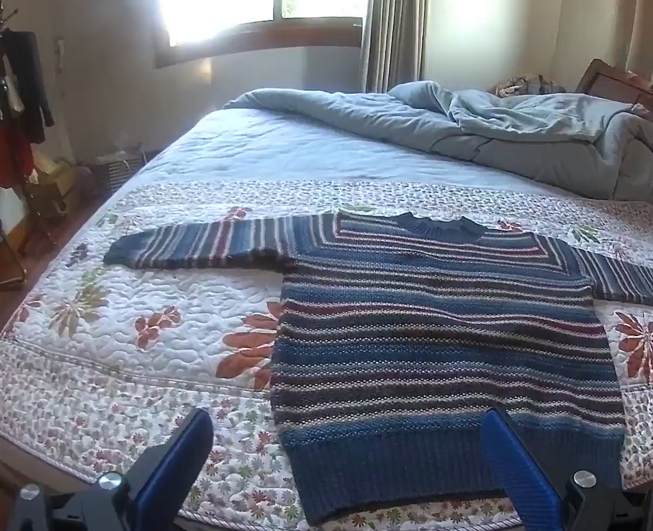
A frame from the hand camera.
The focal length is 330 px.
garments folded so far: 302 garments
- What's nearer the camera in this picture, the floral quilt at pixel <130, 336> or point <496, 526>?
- point <496, 526>
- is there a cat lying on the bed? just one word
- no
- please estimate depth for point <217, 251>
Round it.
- roughly 56 centimeters
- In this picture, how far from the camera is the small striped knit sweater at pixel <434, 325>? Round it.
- roughly 41 centimeters
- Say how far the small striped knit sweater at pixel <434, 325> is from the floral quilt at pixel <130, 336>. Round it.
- roughly 42 centimeters
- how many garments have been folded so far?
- 302 garments have been folded so far.
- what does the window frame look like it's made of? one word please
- wood
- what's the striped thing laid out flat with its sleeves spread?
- it's a long-sleeved knit sweater.
